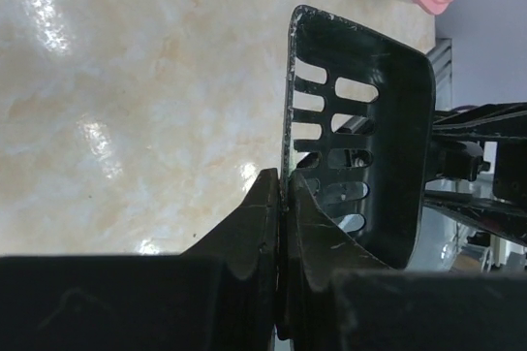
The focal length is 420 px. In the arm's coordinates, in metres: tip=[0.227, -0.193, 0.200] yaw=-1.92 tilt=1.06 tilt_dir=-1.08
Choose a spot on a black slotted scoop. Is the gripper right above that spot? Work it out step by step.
Black slotted scoop: pixel (360, 164)
Where the gripper would land: (57, 130)
Error right in the image ≈ 0.067 m
Error up in the image ≈ -0.006 m
Image right, in the arm's axes = (cos(yaw), sin(yaw)) = (cos(-1.92), sin(-1.92)) = (-0.342, -0.940)
Image up, in the arm's axes = (-sin(yaw), cos(yaw)) = (0.940, -0.342)
Move = error right * image right + error up * image up = 0.067 * (-0.342, -0.940) + (-0.006) * (0.940, -0.342) = (-0.029, -0.061) m
New position = tip + move = (0.227, -0.193) + (-0.029, -0.061) = (0.198, -0.254) m
Distance to move = sqrt((-0.029)^2 + (-0.061)^2) = 0.068 m
Lined up (within 0.02 m)? 0.068 >= 0.02, so no
